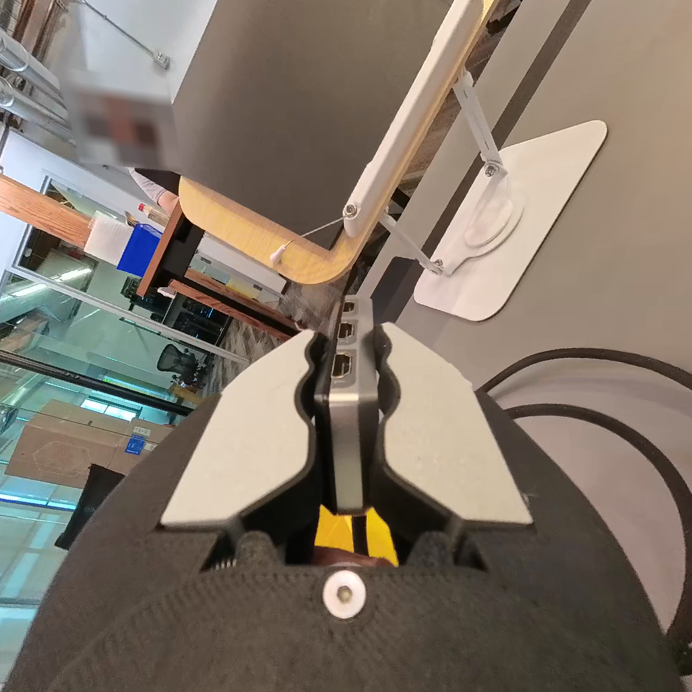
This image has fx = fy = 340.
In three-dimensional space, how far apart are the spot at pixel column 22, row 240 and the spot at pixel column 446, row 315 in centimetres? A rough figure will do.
Looks like 426 cm.
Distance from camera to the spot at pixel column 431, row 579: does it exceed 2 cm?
yes
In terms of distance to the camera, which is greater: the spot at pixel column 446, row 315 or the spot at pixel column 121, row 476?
The spot at pixel column 121, row 476, it's more distant.
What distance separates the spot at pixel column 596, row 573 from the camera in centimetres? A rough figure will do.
Depth: 5 cm.
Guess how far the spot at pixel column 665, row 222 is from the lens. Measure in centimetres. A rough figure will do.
About 26 cm from the camera.
